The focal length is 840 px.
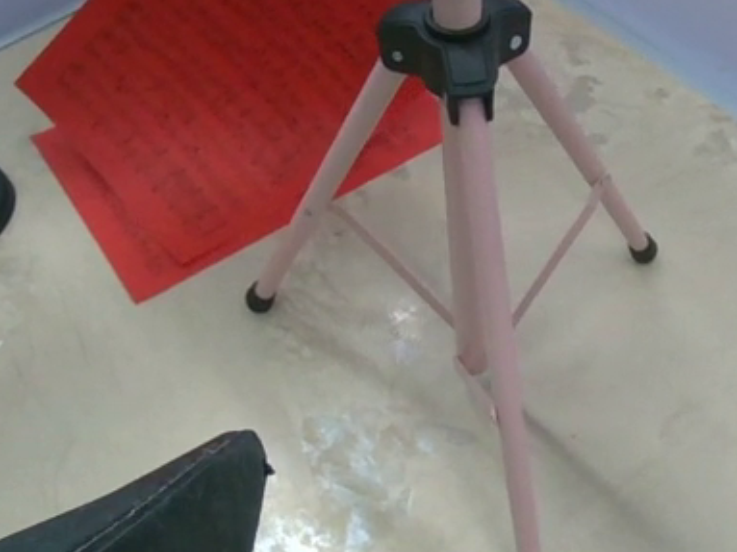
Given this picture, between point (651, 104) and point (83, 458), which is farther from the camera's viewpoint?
point (651, 104)

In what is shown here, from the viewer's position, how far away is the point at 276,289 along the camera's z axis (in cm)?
59.7

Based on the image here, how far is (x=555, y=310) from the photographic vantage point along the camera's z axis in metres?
0.59

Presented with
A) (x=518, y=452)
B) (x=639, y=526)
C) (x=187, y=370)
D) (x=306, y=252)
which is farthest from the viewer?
(x=306, y=252)

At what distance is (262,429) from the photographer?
56.8 cm

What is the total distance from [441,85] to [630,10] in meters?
0.51

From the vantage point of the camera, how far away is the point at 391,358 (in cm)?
58.7

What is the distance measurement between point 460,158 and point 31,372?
402 mm

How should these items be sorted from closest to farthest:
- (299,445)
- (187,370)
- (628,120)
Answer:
(299,445)
(187,370)
(628,120)

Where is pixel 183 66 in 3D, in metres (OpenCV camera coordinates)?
(-0.130, -0.150, 0.647)

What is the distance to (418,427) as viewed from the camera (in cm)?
55.3

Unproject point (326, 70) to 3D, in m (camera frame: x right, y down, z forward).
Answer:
(-0.027, -0.144, 0.613)

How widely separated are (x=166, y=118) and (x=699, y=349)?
1.407 feet

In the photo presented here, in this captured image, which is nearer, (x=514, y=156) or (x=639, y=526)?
(x=639, y=526)

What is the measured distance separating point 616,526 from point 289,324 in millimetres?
269

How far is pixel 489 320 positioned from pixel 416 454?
0.649 feet

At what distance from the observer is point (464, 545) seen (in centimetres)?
50.2

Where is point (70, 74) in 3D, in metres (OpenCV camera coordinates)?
(-0.216, -0.148, 0.675)

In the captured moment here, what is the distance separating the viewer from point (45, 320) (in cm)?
64.3

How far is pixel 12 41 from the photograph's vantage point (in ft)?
2.78

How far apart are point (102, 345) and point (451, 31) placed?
39.6 centimetres

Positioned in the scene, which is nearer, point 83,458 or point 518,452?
point 518,452

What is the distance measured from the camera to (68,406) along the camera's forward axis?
1.961 ft
